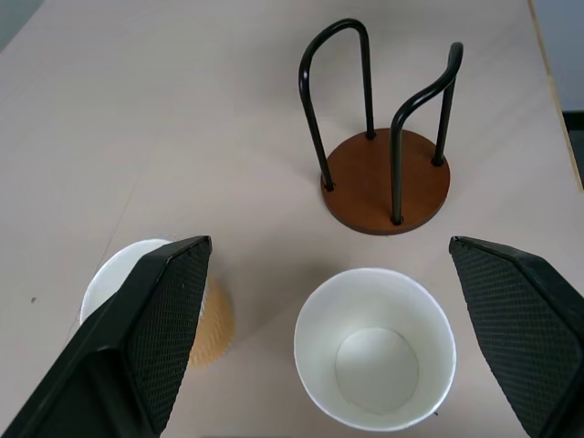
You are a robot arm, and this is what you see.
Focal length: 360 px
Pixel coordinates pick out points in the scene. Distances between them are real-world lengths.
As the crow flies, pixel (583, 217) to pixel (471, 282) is 230 millimetres.
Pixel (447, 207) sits 281 millimetres from the camera.
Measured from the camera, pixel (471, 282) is 93 millimetres away.
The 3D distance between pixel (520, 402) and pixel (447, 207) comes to 227 millimetres.
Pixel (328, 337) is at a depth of 221 millimetres.
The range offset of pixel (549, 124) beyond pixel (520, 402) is 225 millimetres.
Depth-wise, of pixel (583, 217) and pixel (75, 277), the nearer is pixel (583, 217).
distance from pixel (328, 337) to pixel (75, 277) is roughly 250 millimetres
